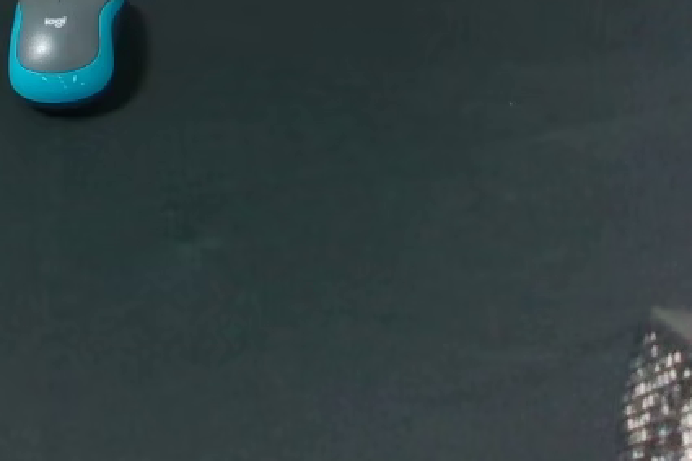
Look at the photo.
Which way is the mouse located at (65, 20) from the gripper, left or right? left
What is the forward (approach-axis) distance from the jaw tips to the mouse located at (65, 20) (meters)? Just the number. 0.389
